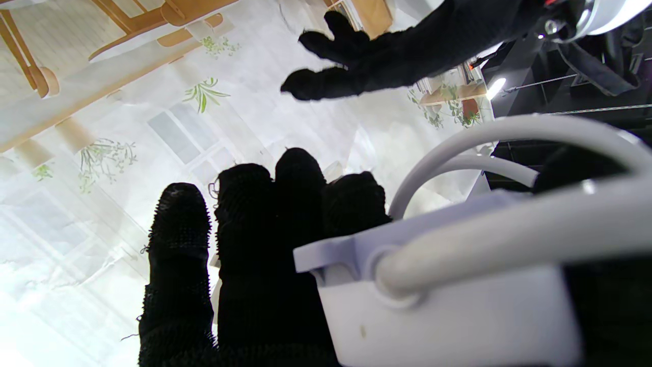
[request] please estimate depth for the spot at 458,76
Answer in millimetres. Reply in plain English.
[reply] That's 1167 mm.
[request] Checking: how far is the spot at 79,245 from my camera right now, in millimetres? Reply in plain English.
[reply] Its depth is about 418 mm.
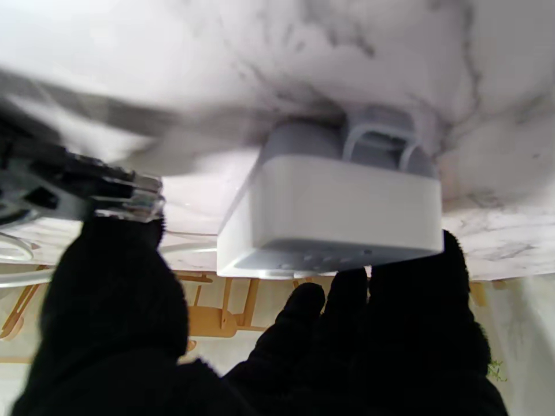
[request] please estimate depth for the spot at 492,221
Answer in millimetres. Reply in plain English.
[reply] That's 147 mm.
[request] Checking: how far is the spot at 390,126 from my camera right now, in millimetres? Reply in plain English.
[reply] Its depth is about 67 mm.
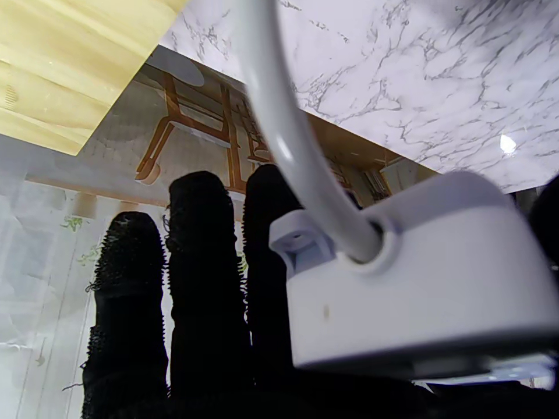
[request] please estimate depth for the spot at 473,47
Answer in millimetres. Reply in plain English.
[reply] That's 367 mm.
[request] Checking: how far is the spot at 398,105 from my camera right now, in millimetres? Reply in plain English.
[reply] Its depth is about 483 mm.
